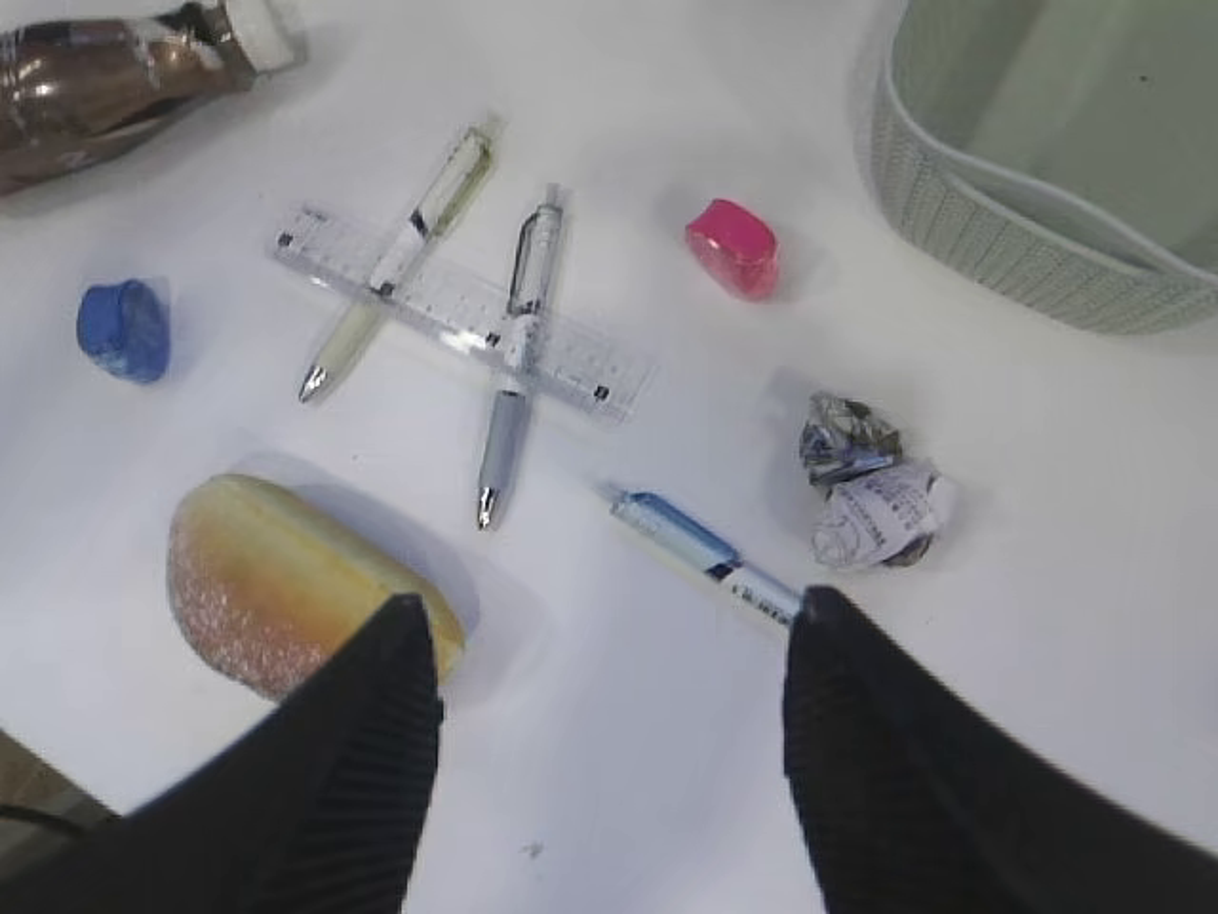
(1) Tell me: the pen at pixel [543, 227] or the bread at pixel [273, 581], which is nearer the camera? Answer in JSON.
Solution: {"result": "bread"}
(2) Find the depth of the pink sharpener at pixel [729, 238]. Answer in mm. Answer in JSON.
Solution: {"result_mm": 351}
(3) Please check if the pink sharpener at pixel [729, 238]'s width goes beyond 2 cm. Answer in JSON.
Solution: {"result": true}
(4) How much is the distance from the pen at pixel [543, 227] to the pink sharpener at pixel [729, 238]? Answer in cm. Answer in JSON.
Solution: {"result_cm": 8.2}
